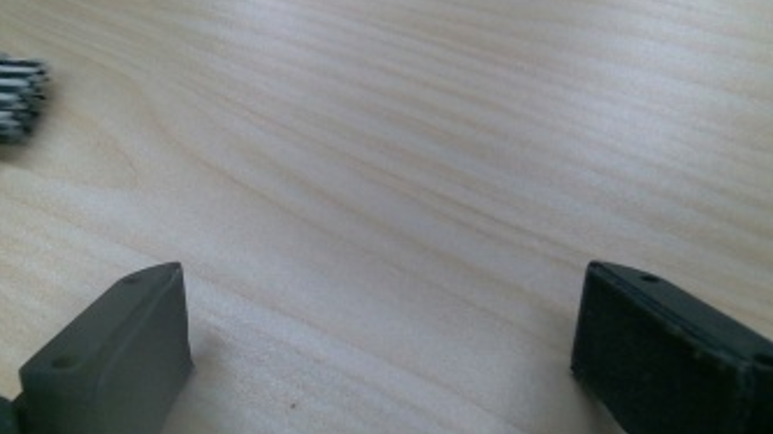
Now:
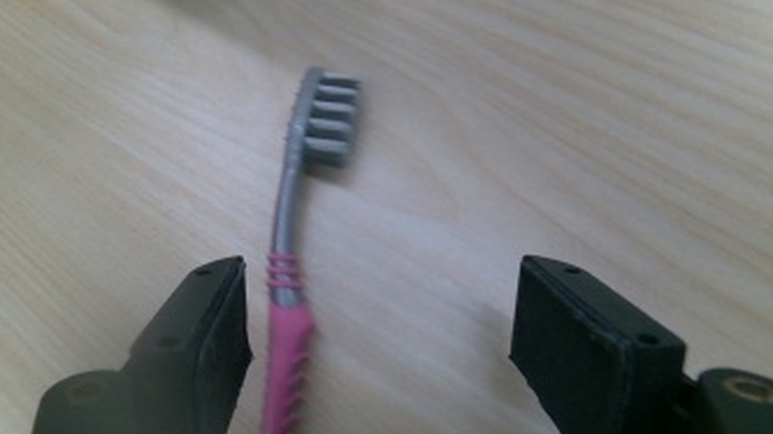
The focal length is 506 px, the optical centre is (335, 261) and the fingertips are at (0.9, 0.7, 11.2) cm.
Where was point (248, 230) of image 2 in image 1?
out of view
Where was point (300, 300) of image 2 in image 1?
out of view
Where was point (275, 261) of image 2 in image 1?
out of view
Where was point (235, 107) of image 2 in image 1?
out of view
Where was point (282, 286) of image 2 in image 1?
out of view
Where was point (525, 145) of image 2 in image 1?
[215, 117]
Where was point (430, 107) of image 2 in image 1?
[124, 91]
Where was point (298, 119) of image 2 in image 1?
out of view
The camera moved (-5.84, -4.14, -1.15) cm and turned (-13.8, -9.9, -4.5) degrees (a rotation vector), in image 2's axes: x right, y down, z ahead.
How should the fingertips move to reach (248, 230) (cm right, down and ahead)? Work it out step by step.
In image 1: out of view, so can't triangulate
Depth by eye ≈ 14.4 cm
Right of the camera = (x − centre x) × depth / focal length = (248 − 335) × 14.4 / 506 = -2.5 cm
Down from the camera = (y − centre y) × depth / focal length = (230 − 261) × 14.4 / 506 = -0.9 cm
Offset = (right, down, depth) − fingertips = (-2.5, -0.9, 14.4) − (0.9, 0.7, 11.2) = (-3.4, -1.6, 3.2) cm
Between the fingers? no
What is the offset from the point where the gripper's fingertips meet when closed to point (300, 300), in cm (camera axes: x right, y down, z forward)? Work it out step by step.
In image 1: out of view, so can't triangulate
Depth by eye ≈ 12.9 cm
Right of the camera = (x − centre x) × depth / focal length = (300 − 335) × 12.9 / 506 = -0.9 cm
Down from the camera = (y − centre y) × depth / focal length = (300 − 261) × 12.9 / 506 = 1.0 cm
Offset = (right, down, depth) − fingertips = (-0.9, 1.0, 12.9) − (0.9, 0.7, 11.2) = (-1.8, 0.3, 1.7) cm
Between the fingers? maybe
